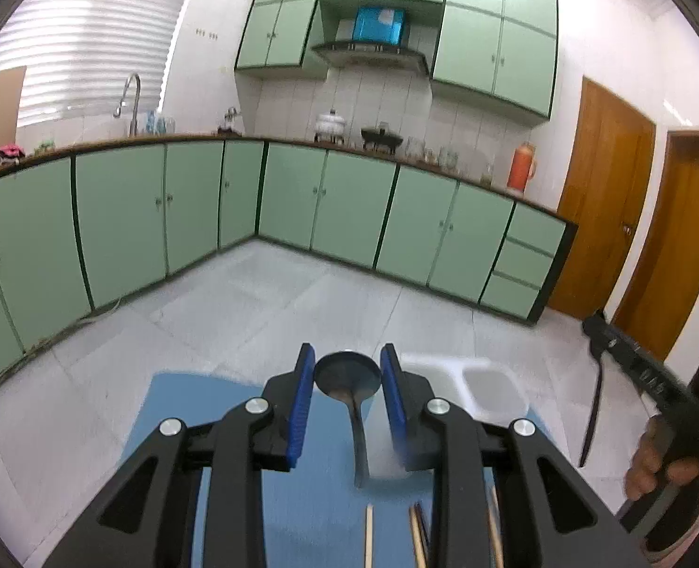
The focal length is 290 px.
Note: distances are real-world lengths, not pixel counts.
Going straight from pixel column 264, row 226 to pixel column 353, row 153 covers 2.8 ft.
Between pixel column 337, row 97 and pixel column 353, row 153, the nearer to the camera turns out to be pixel column 353, row 153.
Measured from the camera, pixel column 360, row 270 is 6.6 ft away.
Taking depth into account, pixel column 130, row 189 and pixel column 445, row 84 are 6.0 ft apart.
Given pixel column 130, row 189 and pixel column 445, row 84, the farther one from the lens is pixel column 445, row 84.
A string stretched from pixel column 337, row 97 to pixel column 360, row 270 would measure 4.8 ft.
Pixel column 196, row 470 appears at a camera distance of 0.2 ft.
In camera coordinates, pixel column 264, row 226 has a depth of 6.8 ft.
